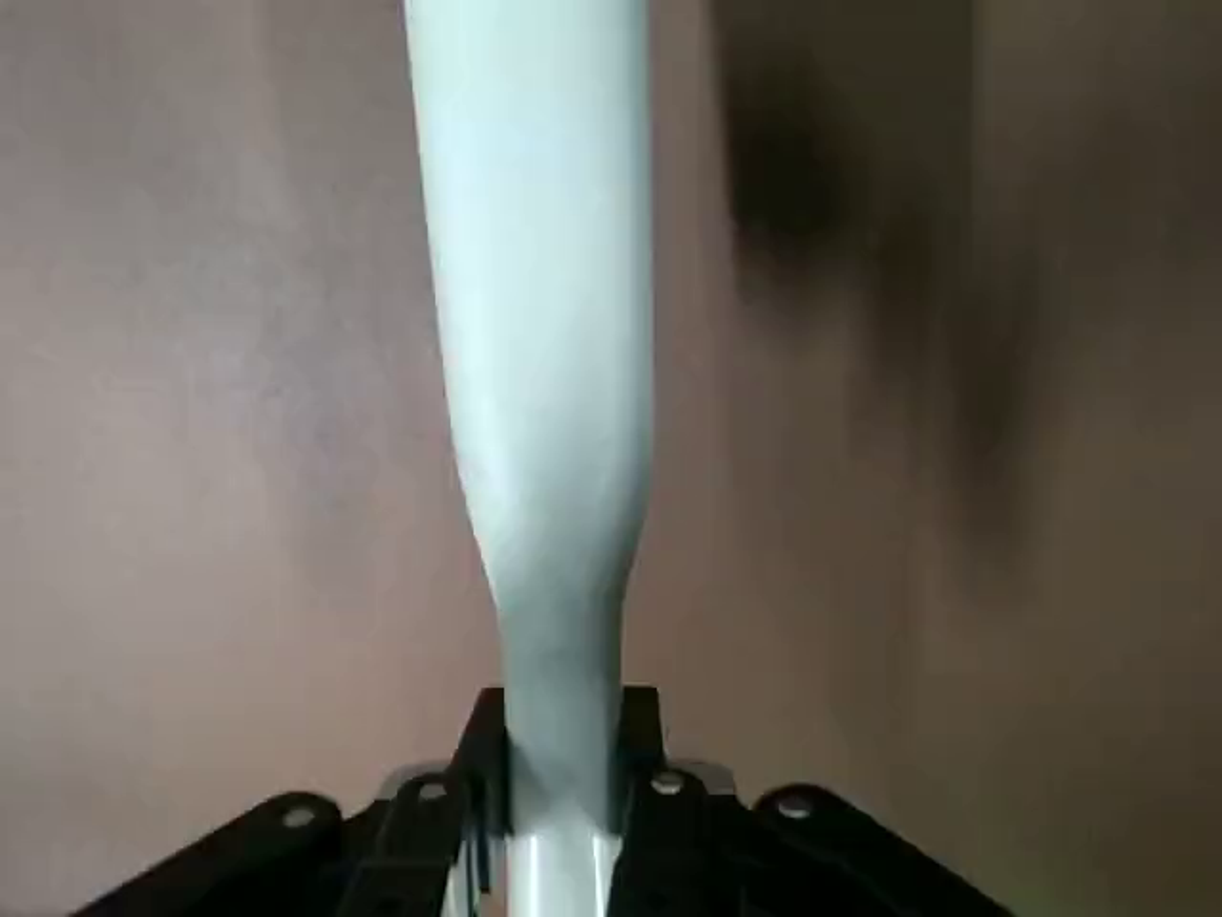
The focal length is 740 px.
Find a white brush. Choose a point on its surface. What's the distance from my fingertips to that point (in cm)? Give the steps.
Where the fingertips would meet: pixel (573, 721), depth ≈ 15.6 cm
White brush: pixel (543, 289), depth ≈ 10.5 cm
Ahead = object depth − fingertip depth = 10.5 − 15.6 = -5.1 cm
Right of the fingertips ≈ -0.1 cm
Down from the fingertips ≈ -7.9 cm
Distance = √(ahead² + right² + down²) = √((-5.1)² + (-0.1)² + (-7.9)²) = 9.4 cm
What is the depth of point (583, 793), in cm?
12.9
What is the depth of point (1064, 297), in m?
0.24
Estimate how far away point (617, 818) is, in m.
0.13
